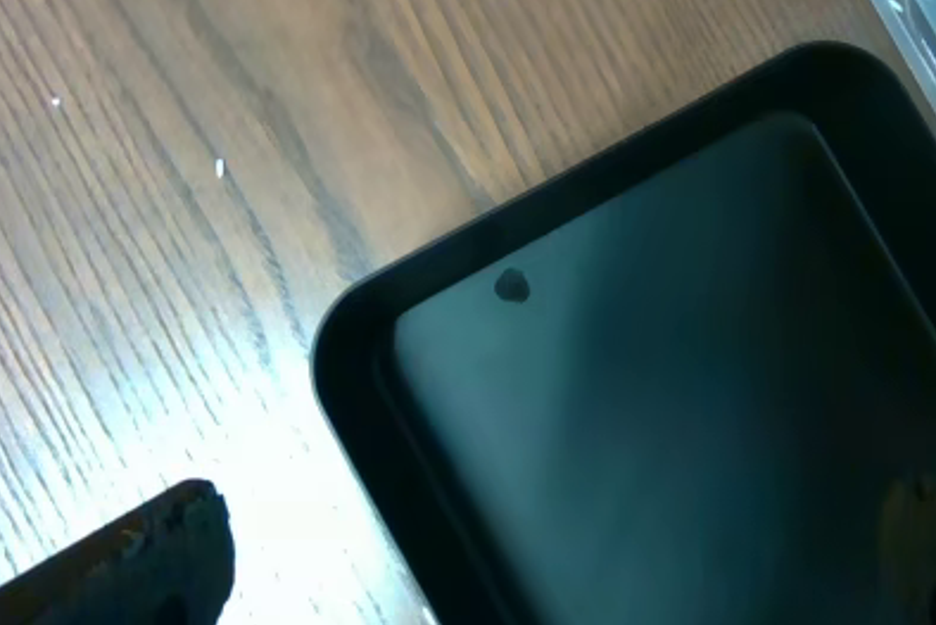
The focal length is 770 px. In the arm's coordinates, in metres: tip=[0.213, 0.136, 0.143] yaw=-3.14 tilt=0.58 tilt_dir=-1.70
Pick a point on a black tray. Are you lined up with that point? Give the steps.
Black tray: pixel (637, 383)
Where the gripper would land: (506, 407)
Error right in the picture ≈ 0.042 m
Error up in the picture ≈ 0.008 m
Picture right, in the arm's axes = (cos(yaw), sin(yaw)) = (cos(-3.14), sin(-3.14)) = (-1.000, -0.002)
Picture up, in the arm's axes = (-sin(yaw), cos(yaw)) = (0.002, -1.000)
Move = error right · picture right + error up · picture up = 0.042 · (-1.000, -0.002) + 0.008 · (0.002, -1.000) = (-0.042, -0.008) m
Goal = tip + move = (0.213, 0.136) + (-0.042, -0.008) = (0.171, 0.128) m
Length of the move = √((-0.042)² + (-0.008)²) = 0.043 m
Lined up (within 0.02 m)? 0.043 ≥ 0.02, so no
